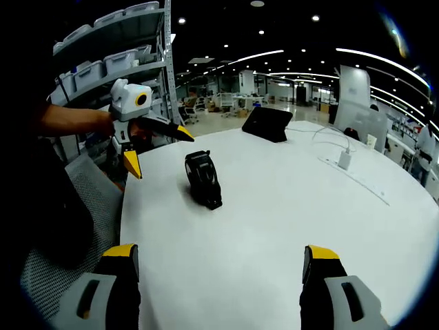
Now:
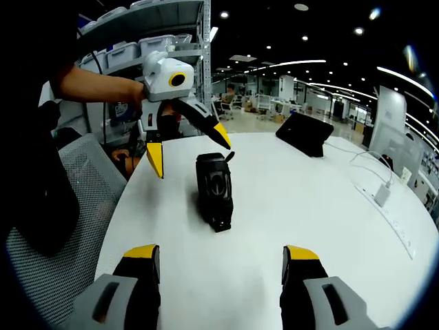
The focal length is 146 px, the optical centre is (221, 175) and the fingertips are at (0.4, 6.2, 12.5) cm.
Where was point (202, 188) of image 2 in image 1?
[193, 179]
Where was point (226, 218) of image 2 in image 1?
[217, 197]
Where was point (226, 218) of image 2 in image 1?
[218, 197]
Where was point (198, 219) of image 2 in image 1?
[195, 204]
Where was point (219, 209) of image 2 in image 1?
[211, 192]
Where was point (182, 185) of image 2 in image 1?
[173, 183]
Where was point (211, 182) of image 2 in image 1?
[202, 171]
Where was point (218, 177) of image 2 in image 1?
[206, 166]
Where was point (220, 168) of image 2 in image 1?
[206, 161]
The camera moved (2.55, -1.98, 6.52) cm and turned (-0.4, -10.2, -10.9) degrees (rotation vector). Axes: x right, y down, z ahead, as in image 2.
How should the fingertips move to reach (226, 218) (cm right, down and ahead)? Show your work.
Match in image 1: (217, 197)
Lens distortion: small
Corrected for the turn = (217, 197) rotated by (0.4, 10.2, 10.9) degrees = (239, 197)
Disparity in y = 197 - 218 = -21 px
Pixels from centre = 197 - 175 = 22 px
Depth = (focal length × move down - pixels from centre × move ahead) / disparity = (146 × (-1.98) - 22 × 6.52) / (-21) = (-289.08 - 143.44) / (-21) = -432.52 / (-21) = 20.6 cm
Right of the camera ≈ 0.7 cm
Down from the camera ≈ 6.3 cm
From the fingertips = (right, down, depth) - fingertips = (0.7, 6.3, 20.6) - (0.4, 6.2, 12.5) = (0.3, 0.1, 8.1) cm
Between the fingers? no
